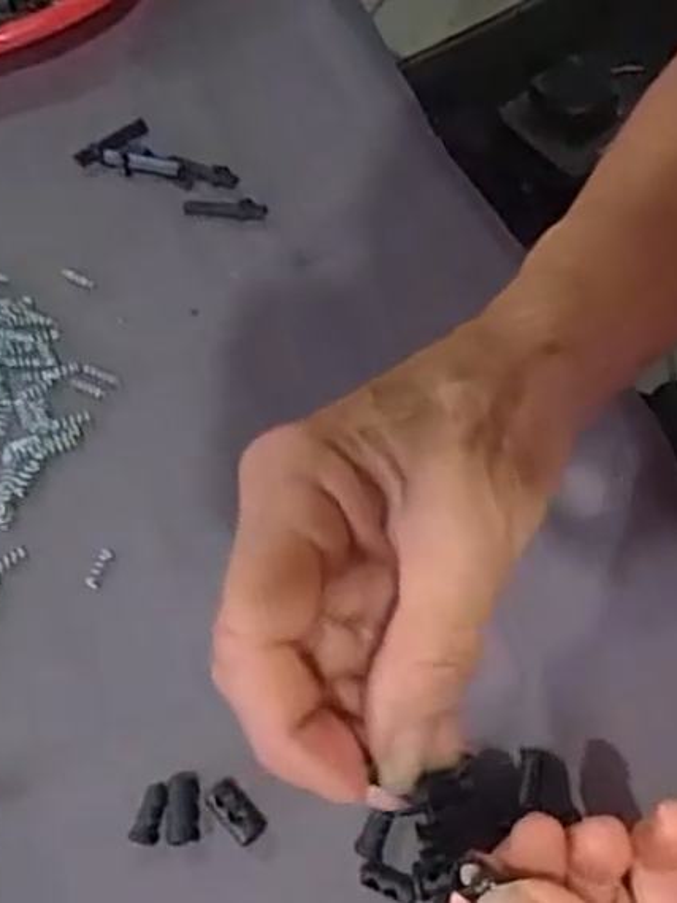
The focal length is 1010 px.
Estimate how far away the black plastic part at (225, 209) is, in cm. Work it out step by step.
Endpoints: (182, 209), (268, 209)
Real span ≈ 3.5 cm
Span in pixels = 268 − 182 = 86 px
Distance = focal length × real span / span in pixels = 1010 × 3.5 / 86 = 41.1 cm
